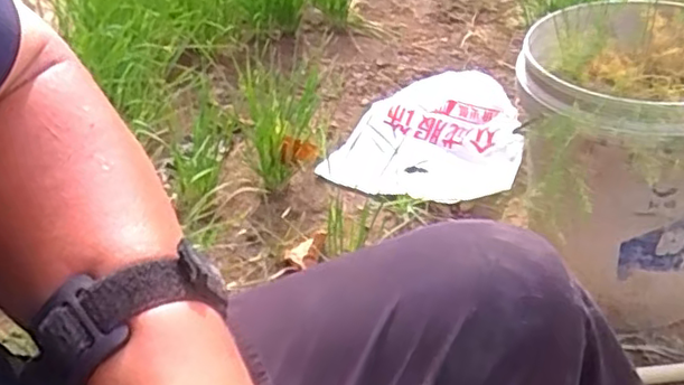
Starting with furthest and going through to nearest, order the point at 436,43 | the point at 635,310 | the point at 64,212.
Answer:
1. the point at 436,43
2. the point at 635,310
3. the point at 64,212

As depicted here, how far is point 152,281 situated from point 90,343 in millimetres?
30

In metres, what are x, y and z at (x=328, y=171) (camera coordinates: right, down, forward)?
(-0.022, -0.038, 1.245)

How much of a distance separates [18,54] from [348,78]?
4.099 feet

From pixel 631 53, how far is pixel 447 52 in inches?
30.31

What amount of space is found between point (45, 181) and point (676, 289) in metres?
0.779

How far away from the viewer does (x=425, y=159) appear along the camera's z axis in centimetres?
124.7

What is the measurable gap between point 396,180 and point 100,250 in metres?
0.948

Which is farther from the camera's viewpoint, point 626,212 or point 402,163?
point 402,163

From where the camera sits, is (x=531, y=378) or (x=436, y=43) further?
(x=436, y=43)

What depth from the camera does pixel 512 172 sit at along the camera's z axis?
45.06 inches

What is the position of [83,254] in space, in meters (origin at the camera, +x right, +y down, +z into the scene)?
(-0.100, 0.024, 0.284)

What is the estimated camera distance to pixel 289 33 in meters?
1.757

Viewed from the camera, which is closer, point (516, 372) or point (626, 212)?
point (516, 372)

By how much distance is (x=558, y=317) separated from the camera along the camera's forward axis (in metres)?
0.367

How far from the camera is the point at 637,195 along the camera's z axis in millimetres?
747

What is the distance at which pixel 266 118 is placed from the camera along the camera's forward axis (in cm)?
124.3

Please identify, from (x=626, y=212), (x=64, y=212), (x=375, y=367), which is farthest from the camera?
(x=626, y=212)

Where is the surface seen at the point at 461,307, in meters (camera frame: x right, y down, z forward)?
(0.062, 0.059, 0.350)

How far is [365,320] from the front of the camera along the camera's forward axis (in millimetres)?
361

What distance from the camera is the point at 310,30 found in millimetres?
1760

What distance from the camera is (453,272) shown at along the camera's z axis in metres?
0.363

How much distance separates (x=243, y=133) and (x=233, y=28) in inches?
16.92
